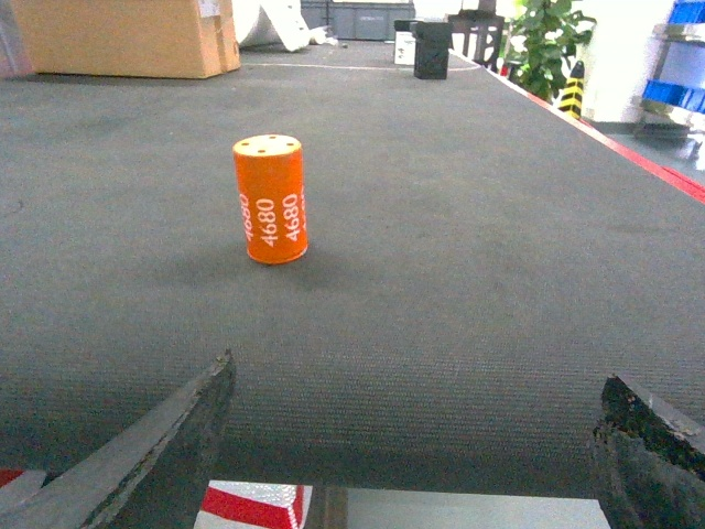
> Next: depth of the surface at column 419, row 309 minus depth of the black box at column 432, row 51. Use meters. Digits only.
-0.874
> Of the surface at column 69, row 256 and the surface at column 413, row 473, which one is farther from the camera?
surface at column 69, row 256
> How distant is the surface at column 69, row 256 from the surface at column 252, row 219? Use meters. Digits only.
0.145
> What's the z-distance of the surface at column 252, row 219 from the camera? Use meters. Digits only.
0.303
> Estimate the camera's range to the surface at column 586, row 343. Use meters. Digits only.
0.254
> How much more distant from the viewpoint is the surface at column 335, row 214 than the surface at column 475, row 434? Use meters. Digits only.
0.166
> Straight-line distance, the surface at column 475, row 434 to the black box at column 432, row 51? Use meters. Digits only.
1.147
